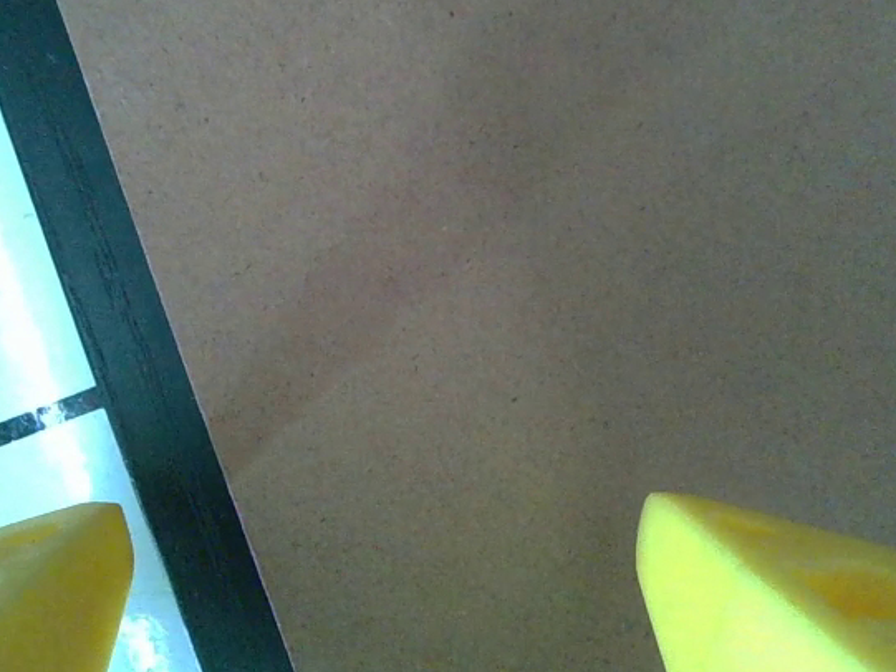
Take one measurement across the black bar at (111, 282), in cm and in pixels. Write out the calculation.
Actual size ~ 1.5 cm
Edges: (68, 298), (148, 270)
Size in pixels = sqrt((148 - 68)**2 + (298 - 270)**2) = 85 px
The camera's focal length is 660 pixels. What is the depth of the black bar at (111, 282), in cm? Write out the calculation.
Distance = focal length * actual size / size in pixels = 660 * 1.5 / 85 = 11.6 cm
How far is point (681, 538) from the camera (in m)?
0.080
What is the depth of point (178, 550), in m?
0.115
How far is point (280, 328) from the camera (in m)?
0.116
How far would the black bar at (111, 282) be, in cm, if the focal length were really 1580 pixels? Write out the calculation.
Distance = focal length * actual size / size in pixels = 1580 * 1.5 / 85 = 27.9 cm
